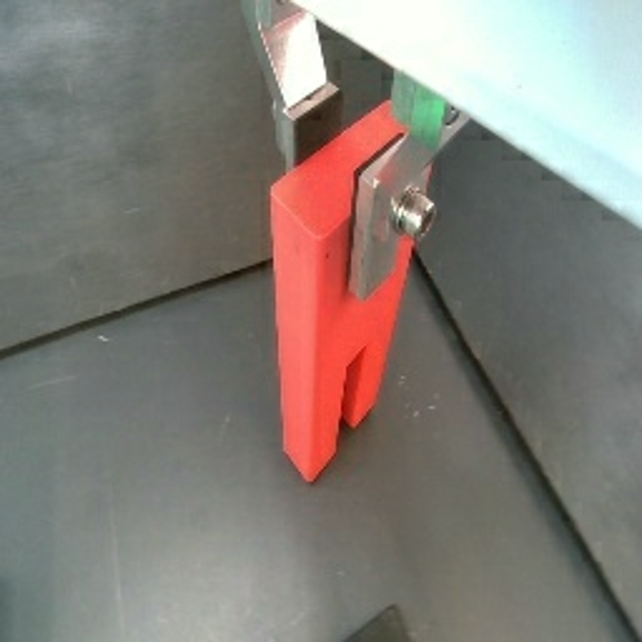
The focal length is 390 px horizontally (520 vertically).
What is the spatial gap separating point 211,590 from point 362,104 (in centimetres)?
28.5

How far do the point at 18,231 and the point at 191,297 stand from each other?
0.384 feet

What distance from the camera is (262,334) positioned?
29.1 cm

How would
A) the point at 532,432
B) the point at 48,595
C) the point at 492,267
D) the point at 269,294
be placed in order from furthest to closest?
the point at 269,294, the point at 492,267, the point at 532,432, the point at 48,595

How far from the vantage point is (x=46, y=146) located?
10.26 inches

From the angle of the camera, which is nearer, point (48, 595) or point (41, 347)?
point (48, 595)

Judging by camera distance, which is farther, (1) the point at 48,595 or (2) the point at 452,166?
(2) the point at 452,166

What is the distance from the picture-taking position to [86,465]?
24.3 cm

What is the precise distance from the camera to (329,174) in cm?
13.5

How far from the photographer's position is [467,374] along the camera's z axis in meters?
0.281

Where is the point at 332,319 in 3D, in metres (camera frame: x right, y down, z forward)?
(0.007, -0.001, 0.152)

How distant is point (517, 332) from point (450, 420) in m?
0.063

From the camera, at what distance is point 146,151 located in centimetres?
27.8

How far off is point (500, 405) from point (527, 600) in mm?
89

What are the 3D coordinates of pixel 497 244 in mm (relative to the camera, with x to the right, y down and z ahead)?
(132, -43, 280)

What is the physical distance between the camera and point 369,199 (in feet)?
0.377

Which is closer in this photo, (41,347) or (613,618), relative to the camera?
(613,618)

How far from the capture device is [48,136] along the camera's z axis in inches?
10.24

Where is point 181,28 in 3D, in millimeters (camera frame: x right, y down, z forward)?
(-93, -156, 274)

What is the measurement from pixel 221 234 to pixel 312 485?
15.6cm

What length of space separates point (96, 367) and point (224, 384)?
0.301ft

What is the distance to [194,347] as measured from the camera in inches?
11.20

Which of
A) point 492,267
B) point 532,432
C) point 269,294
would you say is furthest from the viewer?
point 269,294
